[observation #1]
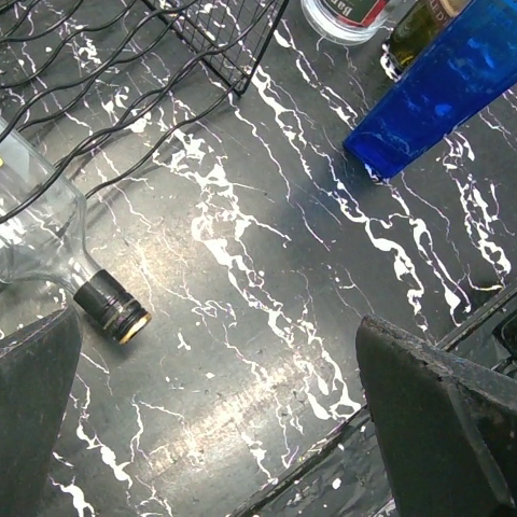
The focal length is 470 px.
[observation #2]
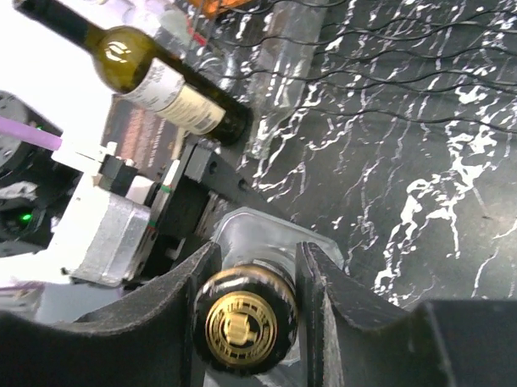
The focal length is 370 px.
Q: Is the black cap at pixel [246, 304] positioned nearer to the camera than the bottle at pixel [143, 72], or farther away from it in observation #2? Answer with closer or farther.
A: Closer
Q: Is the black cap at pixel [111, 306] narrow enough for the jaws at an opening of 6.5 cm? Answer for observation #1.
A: Yes
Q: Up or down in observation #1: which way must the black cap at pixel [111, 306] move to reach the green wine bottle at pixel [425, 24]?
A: Up
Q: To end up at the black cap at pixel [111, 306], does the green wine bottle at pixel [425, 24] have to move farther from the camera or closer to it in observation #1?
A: Closer
